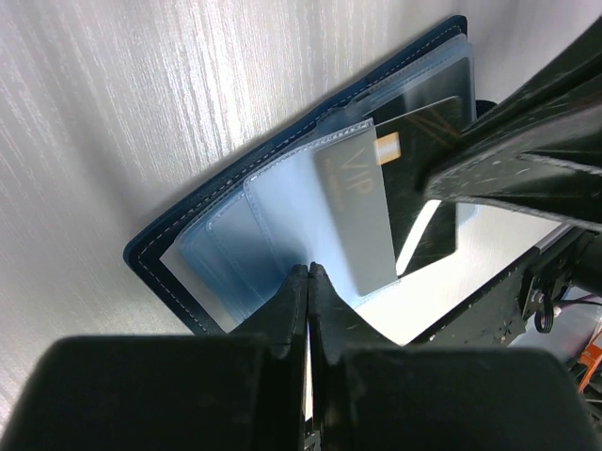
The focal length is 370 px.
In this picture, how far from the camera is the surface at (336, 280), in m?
That's 0.160 meters.

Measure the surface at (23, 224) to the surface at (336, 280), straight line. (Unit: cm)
They're about 11.1 centimeters apart.

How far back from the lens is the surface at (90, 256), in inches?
I'd say 4.1 inches.

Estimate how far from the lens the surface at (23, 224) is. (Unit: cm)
Approximately 9.2 centimeters.

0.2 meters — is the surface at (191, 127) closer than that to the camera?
yes

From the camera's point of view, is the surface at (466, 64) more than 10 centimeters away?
yes

